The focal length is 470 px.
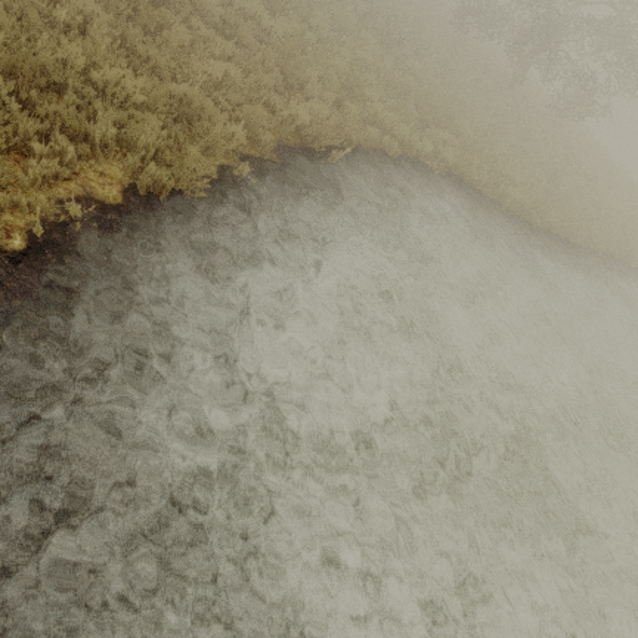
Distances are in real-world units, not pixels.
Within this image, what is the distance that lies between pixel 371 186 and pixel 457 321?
134 inches

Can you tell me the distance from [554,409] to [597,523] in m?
1.99

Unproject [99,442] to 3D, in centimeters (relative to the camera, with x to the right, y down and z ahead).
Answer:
(-188, 104, 399)

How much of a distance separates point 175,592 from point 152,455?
3.60ft

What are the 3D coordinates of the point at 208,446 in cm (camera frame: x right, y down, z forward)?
(-108, 123, 459)

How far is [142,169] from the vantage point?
6174 mm

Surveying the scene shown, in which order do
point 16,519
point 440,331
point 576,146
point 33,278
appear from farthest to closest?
point 576,146 > point 440,331 > point 33,278 > point 16,519

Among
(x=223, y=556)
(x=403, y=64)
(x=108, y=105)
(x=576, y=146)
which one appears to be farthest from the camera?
(x=576, y=146)

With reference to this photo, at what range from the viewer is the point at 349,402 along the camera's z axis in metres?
6.05

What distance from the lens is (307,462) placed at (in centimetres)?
516

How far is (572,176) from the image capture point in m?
20.4

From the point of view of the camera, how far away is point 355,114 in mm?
10755

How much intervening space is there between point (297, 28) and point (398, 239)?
287 inches

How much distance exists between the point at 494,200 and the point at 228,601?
1305 centimetres

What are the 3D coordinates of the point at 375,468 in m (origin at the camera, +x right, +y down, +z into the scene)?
(0.65, 1.74, 5.68)

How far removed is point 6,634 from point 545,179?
60.9 ft

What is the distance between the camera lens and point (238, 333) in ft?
18.4

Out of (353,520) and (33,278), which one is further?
(353,520)

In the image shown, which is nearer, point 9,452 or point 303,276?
point 9,452

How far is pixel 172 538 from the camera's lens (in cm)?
394

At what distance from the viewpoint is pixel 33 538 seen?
3.38m

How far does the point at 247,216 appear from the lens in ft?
22.8

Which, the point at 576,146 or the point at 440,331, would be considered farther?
the point at 576,146
